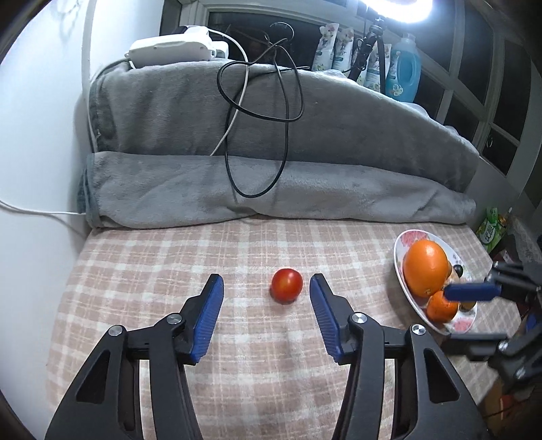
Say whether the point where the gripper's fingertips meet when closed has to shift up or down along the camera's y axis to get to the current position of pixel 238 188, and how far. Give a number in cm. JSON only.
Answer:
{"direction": "up", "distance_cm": 8.0}

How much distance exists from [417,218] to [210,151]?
1.303ft

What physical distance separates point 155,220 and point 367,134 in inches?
13.01

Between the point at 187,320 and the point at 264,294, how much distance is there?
13.7 centimetres

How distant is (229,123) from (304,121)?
0.101 metres

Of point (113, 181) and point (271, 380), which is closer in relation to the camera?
point (271, 380)

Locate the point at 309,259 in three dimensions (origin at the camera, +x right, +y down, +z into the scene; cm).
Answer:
(5.1, 4.3, 24.8)

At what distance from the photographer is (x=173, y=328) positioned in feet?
0.225

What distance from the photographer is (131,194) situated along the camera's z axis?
8.98 inches

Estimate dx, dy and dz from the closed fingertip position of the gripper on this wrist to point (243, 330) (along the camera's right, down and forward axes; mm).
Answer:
(-22, 63, 44)

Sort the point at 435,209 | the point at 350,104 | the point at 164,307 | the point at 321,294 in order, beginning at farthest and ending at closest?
the point at 435,209
the point at 350,104
the point at 164,307
the point at 321,294

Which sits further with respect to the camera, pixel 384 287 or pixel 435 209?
pixel 435 209

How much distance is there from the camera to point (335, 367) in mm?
152

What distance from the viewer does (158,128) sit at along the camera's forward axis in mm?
232

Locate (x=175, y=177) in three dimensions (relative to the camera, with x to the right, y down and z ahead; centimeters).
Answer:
(-12.0, -6.2, 25.0)

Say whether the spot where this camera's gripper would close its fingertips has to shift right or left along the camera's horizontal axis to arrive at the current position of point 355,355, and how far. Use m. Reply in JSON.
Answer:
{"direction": "right", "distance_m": 0.032}

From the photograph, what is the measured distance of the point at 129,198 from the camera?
22.8 centimetres

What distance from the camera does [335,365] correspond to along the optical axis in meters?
0.154

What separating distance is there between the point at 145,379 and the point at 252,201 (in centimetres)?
23.6

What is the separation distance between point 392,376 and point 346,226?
0.224 meters

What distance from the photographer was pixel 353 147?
0.954 feet

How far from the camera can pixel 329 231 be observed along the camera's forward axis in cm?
29.0

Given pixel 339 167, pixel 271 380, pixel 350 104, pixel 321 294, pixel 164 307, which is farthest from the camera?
pixel 339 167

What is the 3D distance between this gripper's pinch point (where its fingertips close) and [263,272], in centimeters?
9.7

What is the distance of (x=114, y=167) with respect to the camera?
0.706 feet

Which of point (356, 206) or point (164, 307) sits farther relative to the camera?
point (356, 206)

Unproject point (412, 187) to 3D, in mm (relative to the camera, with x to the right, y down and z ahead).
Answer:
(278, -70, 324)
